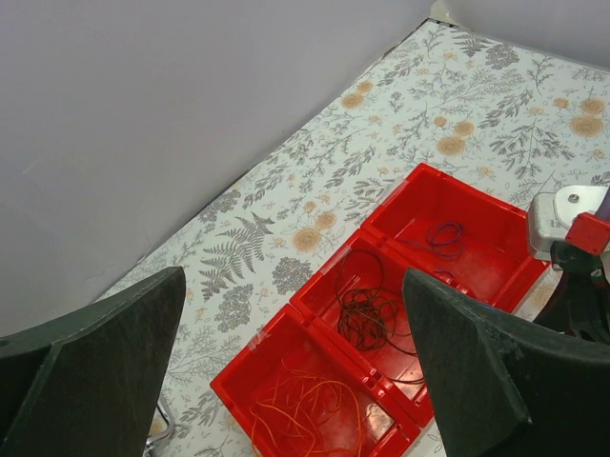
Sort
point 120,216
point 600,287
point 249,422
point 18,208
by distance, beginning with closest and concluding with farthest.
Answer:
1. point 600,287
2. point 249,422
3. point 18,208
4. point 120,216

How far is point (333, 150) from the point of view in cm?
62.2

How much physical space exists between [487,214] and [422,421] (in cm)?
23.8

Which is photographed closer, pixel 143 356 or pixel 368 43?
pixel 143 356

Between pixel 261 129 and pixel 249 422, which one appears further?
pixel 261 129

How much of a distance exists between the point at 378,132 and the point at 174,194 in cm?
34.4

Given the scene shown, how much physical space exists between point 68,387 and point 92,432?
1.7cm

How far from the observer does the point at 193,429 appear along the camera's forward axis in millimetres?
448

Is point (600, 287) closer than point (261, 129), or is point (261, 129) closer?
point (600, 287)

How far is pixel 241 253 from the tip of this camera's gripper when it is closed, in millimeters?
421

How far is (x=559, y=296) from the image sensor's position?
0.308 meters

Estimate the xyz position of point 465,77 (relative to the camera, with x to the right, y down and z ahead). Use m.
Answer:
(0.287, -0.264, 0.633)

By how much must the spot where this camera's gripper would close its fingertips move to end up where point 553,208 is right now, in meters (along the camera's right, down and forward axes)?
(0.162, -0.033, 0.082)

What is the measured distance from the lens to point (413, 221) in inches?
20.18

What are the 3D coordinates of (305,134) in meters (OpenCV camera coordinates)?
(0.014, -0.172, 0.660)

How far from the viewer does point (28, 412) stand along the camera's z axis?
6.4cm

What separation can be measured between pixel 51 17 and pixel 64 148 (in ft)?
0.445

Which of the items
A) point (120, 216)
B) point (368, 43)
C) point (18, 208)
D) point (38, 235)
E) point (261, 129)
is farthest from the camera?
point (368, 43)

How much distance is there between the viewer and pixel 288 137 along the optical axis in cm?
67.3

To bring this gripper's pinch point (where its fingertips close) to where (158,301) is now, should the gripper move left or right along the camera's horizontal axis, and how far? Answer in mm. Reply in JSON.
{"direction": "left", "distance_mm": 44}

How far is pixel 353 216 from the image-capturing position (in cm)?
54.5

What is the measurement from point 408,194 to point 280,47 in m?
0.297

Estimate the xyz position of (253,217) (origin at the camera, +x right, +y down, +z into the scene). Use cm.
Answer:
(-7.0, -2.3, 59.3)

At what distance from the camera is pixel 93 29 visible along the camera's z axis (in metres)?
0.384

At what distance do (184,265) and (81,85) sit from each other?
282 mm

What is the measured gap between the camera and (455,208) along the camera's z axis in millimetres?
467

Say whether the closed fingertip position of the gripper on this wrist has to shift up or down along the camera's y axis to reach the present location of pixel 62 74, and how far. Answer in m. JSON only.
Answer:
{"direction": "up", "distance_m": 0.183}
